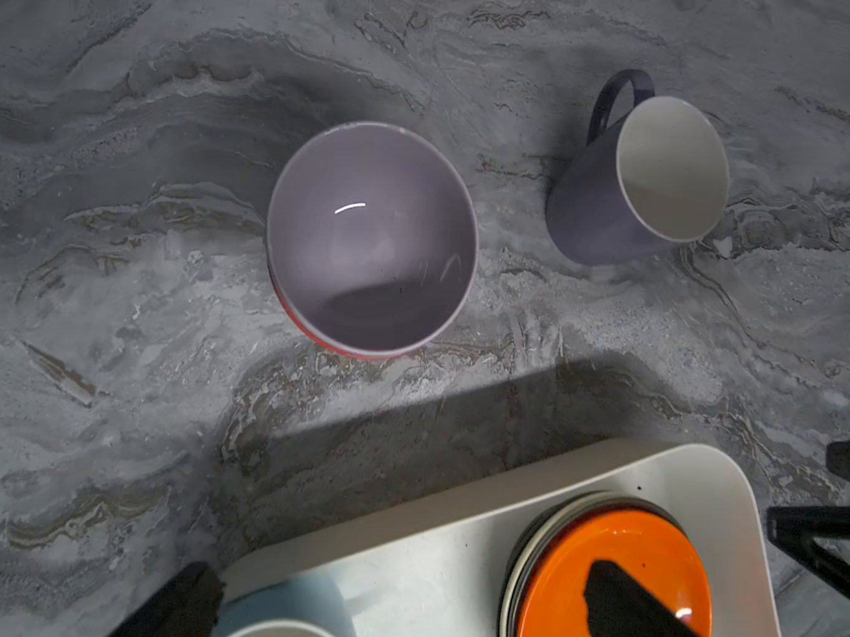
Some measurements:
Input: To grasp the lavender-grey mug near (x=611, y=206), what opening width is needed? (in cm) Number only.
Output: 9.8
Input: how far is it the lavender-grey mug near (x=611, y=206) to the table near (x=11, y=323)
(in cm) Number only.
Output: 37.5
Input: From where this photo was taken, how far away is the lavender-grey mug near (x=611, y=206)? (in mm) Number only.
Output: 266
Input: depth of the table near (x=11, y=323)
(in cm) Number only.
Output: 25.0
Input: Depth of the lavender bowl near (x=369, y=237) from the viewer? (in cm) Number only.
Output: 28.1
